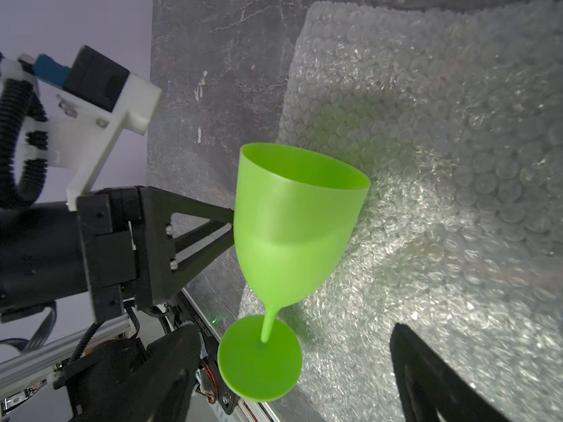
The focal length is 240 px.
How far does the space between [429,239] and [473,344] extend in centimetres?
6.2

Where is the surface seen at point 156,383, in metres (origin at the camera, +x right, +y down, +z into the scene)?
(-0.036, 0.046, 0.071)

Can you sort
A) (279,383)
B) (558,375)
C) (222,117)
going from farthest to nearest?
1. (222,117)
2. (279,383)
3. (558,375)

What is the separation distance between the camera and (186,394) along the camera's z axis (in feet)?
0.292

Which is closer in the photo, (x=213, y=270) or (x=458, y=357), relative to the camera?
(x=458, y=357)

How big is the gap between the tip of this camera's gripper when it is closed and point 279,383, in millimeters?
118

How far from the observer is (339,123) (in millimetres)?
175

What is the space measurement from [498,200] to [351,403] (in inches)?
7.31

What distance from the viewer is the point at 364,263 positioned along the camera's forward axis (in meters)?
0.177

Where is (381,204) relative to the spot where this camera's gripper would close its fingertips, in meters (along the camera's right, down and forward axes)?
(0.065, -0.053, 0.066)

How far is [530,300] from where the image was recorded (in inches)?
4.63

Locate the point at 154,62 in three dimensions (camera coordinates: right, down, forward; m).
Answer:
(-0.191, -0.209, 0.361)

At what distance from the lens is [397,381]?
0.297 ft

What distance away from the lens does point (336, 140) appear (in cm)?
17.9

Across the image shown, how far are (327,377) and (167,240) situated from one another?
0.180 meters

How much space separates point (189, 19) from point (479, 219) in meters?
0.350

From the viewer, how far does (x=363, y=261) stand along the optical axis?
6.95 inches

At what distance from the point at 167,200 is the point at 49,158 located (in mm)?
63

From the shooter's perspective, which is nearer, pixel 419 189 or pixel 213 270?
pixel 419 189

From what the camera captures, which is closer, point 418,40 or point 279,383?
point 418,40

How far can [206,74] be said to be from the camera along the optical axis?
277 millimetres

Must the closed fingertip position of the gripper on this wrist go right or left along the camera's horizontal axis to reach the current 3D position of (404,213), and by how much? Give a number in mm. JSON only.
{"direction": "right", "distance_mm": 76}

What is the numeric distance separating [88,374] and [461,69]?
443 mm

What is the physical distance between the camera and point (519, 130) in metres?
0.111

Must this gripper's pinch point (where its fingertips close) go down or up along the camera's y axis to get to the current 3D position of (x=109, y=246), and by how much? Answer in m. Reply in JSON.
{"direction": "up", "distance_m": 0.030}

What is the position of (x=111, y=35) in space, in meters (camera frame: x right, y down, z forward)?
(-0.258, -0.249, 0.367)

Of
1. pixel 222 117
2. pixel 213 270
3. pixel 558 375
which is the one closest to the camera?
pixel 558 375
